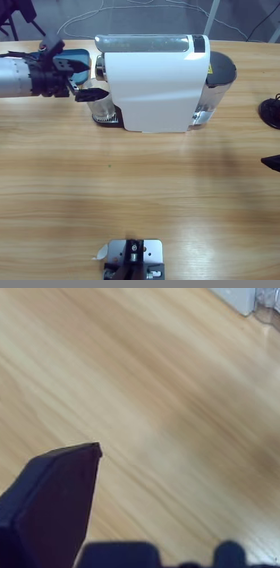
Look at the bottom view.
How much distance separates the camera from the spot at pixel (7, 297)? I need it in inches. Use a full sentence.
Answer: In this image, the depth of the spot at pixel (7, 297) is roughly 15.0 inches.
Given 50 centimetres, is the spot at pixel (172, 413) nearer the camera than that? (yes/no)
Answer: yes
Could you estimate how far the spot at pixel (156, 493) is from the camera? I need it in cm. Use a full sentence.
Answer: The estimated depth of the spot at pixel (156, 493) from the camera is 29.6 centimetres.
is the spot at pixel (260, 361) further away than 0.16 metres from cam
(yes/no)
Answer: yes
